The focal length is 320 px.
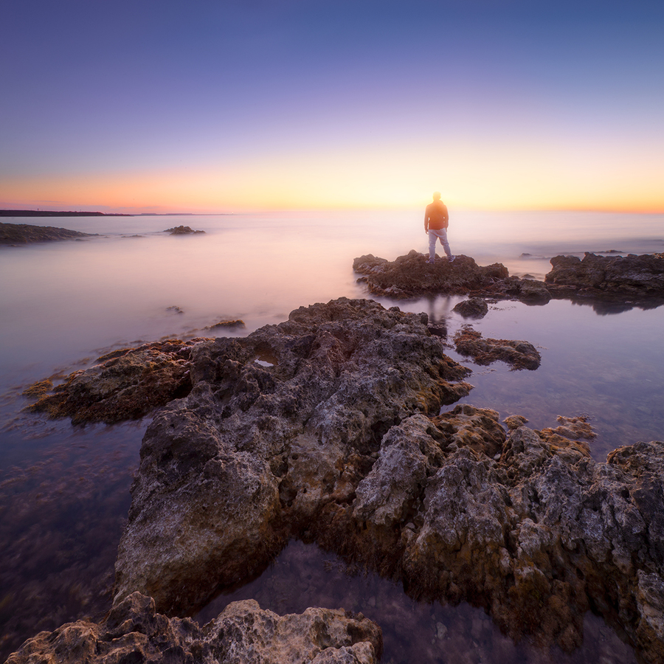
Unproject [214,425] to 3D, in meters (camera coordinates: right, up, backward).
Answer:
(-1.59, -1.26, -4.32)

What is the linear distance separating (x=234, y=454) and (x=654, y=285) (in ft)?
56.5

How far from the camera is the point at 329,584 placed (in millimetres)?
3123

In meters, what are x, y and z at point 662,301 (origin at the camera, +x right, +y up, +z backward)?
(12.43, 1.15, -12.05)

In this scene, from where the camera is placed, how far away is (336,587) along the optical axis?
3.10 metres

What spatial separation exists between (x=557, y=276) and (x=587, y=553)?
50.7 feet

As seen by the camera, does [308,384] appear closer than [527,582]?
No

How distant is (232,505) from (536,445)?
12.2 ft

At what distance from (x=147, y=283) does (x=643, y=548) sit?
19.8 metres

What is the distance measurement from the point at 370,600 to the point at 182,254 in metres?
31.7

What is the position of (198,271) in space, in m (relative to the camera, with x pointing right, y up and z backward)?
(-8.80, 4.00, -21.03)

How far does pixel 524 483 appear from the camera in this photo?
351 centimetres

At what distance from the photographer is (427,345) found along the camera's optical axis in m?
6.62

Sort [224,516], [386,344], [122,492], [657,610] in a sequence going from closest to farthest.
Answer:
[657,610], [224,516], [122,492], [386,344]

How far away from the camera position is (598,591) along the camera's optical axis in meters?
2.76

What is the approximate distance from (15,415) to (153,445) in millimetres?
4171

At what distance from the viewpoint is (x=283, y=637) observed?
7.93 ft

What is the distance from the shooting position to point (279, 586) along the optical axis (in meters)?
3.15

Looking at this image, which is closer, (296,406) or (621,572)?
(621,572)

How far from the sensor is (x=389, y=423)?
15.5ft

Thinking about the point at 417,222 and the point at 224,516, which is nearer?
the point at 224,516

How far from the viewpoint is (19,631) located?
2.85m

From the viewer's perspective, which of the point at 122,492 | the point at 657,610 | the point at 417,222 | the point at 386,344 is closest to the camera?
the point at 657,610
